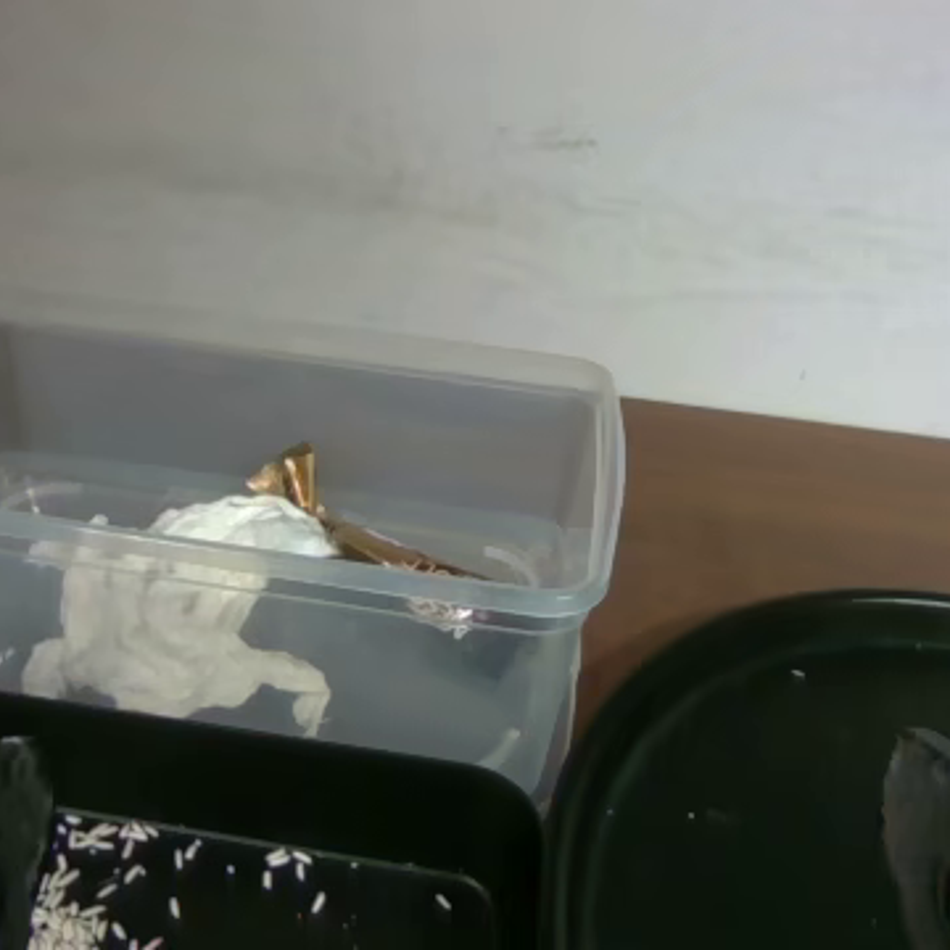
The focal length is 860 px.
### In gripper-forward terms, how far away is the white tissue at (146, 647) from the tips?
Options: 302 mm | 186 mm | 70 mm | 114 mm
186 mm

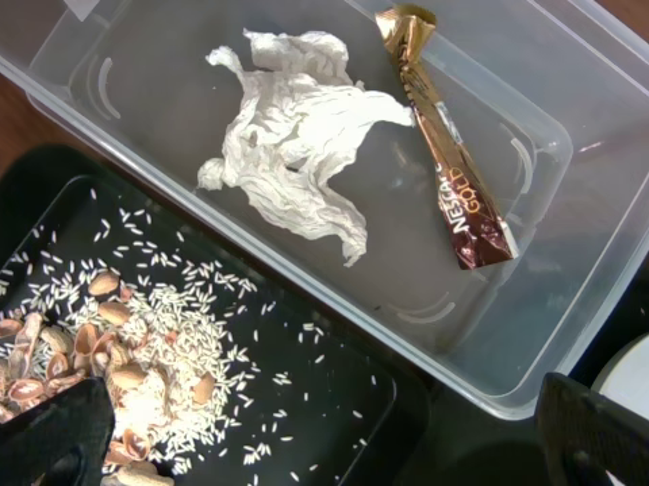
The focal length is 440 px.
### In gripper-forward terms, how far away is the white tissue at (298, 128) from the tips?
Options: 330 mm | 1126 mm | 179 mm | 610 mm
179 mm

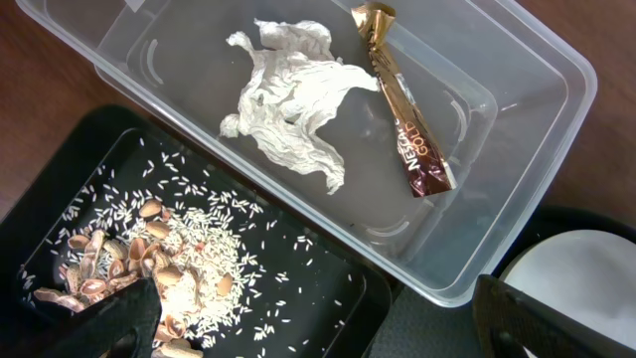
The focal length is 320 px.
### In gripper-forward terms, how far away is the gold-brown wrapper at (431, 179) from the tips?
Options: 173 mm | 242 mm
173 mm

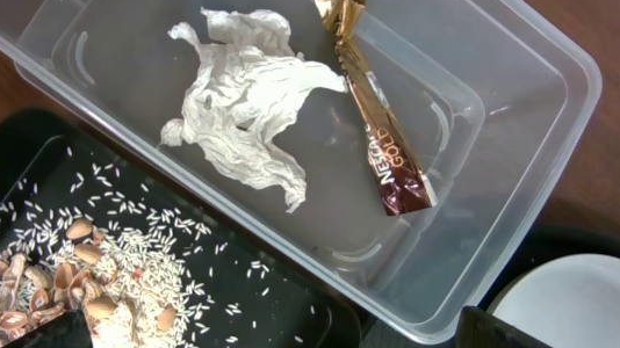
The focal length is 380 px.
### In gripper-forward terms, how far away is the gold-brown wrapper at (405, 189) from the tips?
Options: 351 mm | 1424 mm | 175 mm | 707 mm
175 mm

